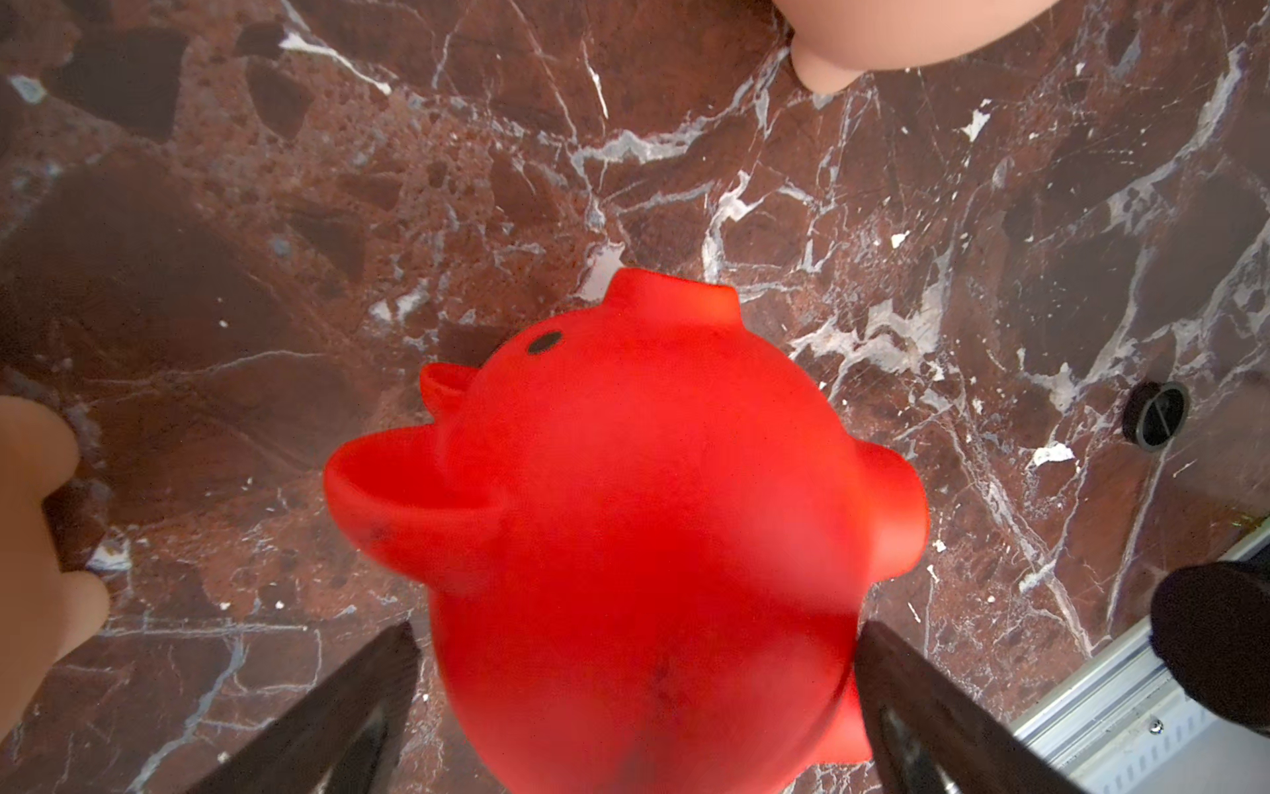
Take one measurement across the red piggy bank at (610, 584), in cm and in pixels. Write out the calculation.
Physical size ≈ 8.8 cm
Endpoints: (445, 685), (851, 437)
Apparent size = √((851 - 445)² + (685 - 437)²) = 476 px
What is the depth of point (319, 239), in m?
0.130
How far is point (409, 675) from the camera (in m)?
0.094
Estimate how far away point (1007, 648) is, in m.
0.251
